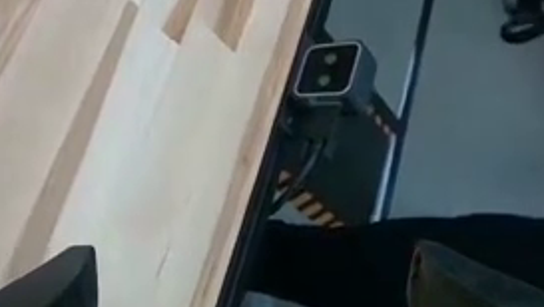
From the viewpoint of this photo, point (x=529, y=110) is 136.7in away.
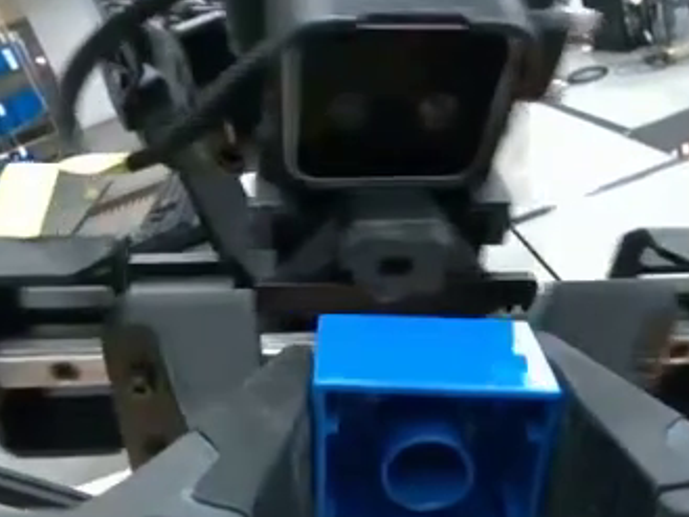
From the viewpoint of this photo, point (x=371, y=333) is 3.7in away.
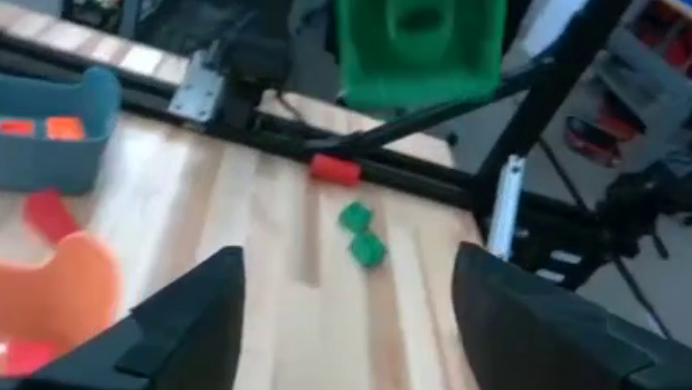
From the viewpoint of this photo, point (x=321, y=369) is 18.8in away.
